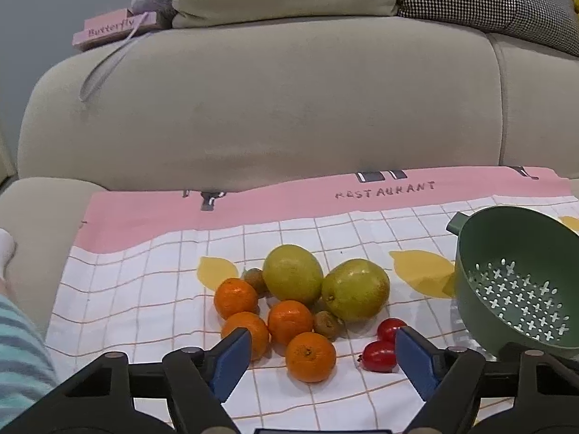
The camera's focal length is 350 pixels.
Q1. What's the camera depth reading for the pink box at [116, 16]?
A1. 48.5 cm or so.

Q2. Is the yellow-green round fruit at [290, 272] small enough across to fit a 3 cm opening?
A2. Nope

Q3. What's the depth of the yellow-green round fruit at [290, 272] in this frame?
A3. 34.0 cm or so.

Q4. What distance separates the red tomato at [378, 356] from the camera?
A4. Roughly 30.1 cm.

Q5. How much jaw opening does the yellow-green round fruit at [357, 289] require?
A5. It measures about 6.3 cm.

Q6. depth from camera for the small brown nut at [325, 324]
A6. Estimated at 32.9 cm.

